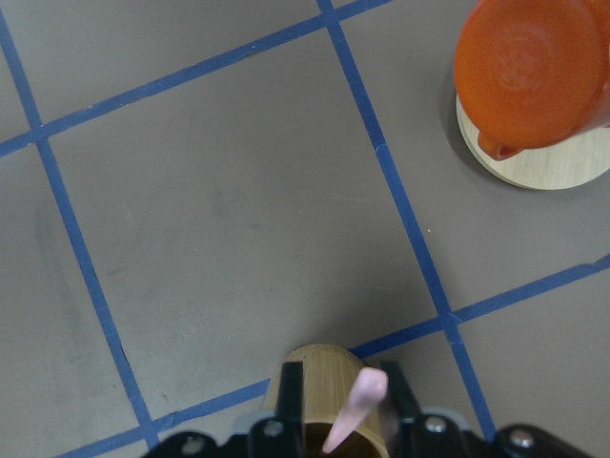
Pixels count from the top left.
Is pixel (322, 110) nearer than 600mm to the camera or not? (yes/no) Yes.
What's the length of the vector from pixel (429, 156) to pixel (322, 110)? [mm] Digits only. 86
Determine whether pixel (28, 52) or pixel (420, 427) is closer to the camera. pixel (420, 427)
